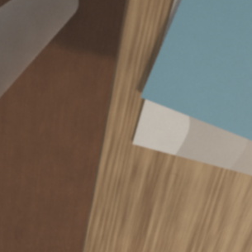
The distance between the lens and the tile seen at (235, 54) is 267mm.
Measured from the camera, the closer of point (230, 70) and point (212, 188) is point (230, 70).
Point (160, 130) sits 303mm from the camera.
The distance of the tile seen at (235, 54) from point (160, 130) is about 75mm.
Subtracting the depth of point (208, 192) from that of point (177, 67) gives -51mm.
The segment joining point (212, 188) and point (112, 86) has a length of 109mm.
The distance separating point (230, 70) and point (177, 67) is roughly 34mm.
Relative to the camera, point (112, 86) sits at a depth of 295mm.
